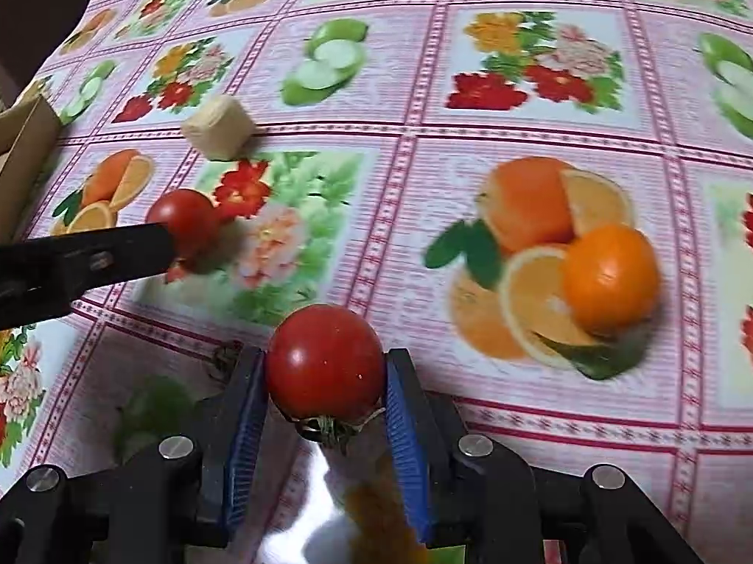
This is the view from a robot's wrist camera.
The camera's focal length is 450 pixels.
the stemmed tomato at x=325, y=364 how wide 3.3 centimeters
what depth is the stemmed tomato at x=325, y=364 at 10.4 centimeters
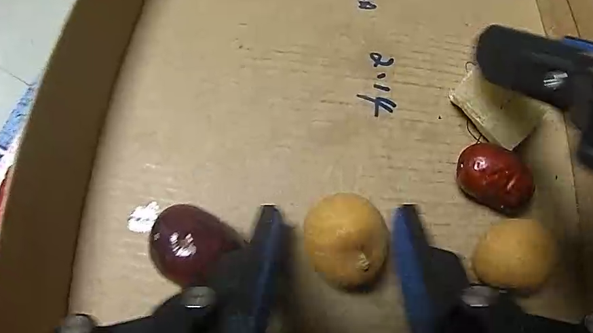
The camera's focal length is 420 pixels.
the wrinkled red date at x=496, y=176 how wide 2.2 centimeters
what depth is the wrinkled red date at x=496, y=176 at 13.4 centimeters
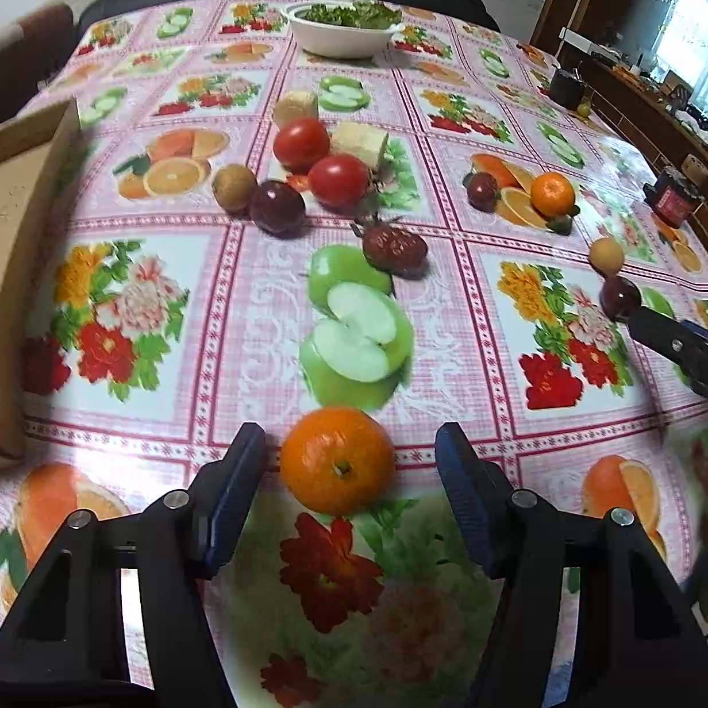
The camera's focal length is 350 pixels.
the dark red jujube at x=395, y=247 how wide 2.3 centimeters
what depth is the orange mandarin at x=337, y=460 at 9.7 centimeters
